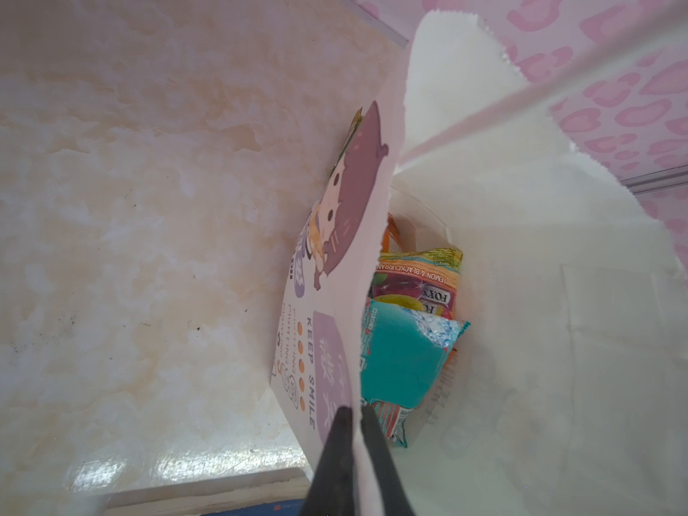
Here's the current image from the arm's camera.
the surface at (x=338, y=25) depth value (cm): 38.8
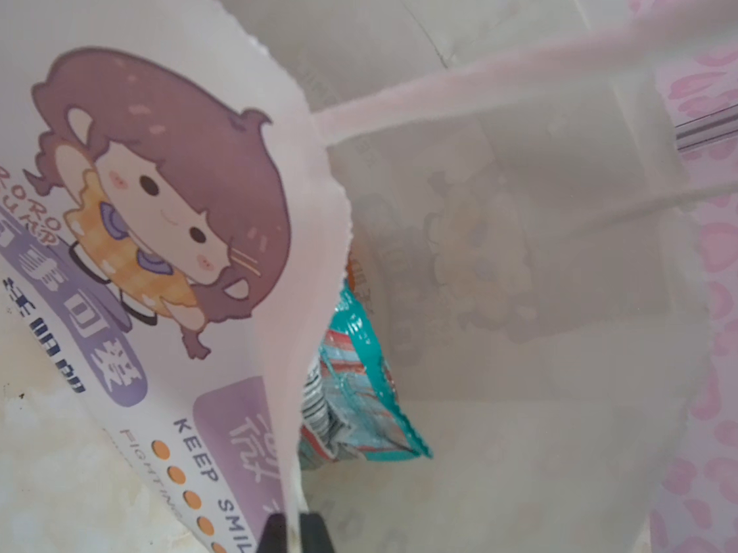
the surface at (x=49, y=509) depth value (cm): 23.3
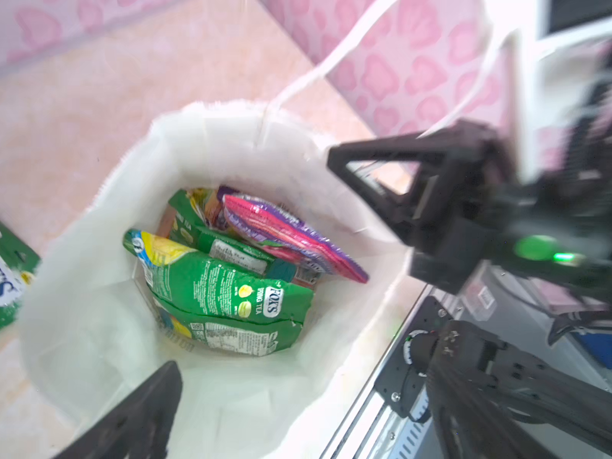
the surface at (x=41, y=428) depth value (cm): 29.7
